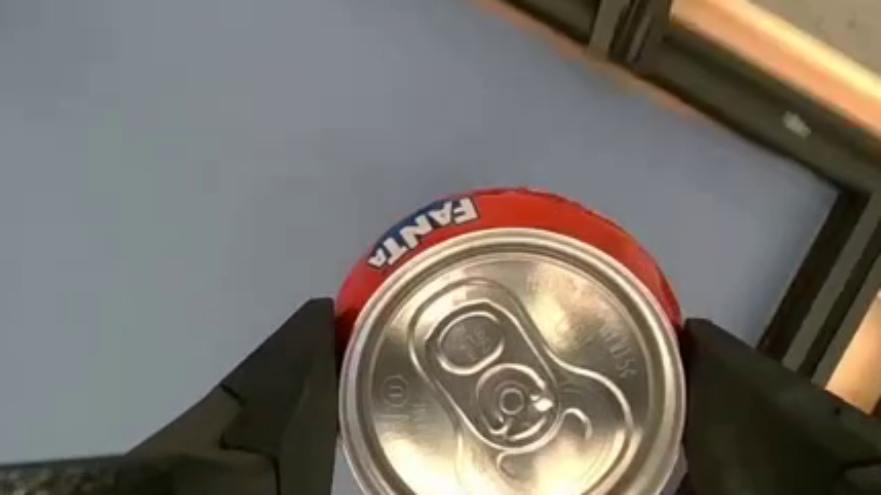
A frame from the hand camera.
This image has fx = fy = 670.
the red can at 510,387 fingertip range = 1.2cm
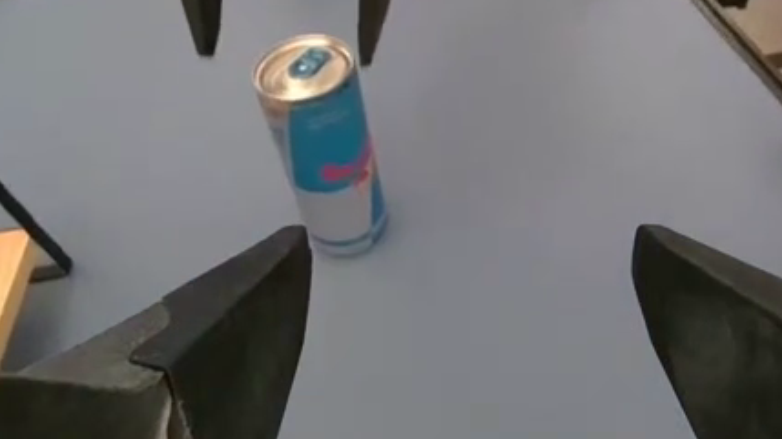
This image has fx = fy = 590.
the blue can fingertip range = 21.8cm
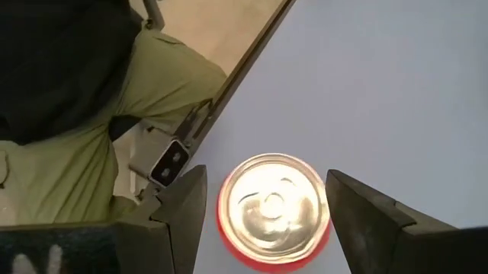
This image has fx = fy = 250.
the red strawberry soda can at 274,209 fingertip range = 2.2cm
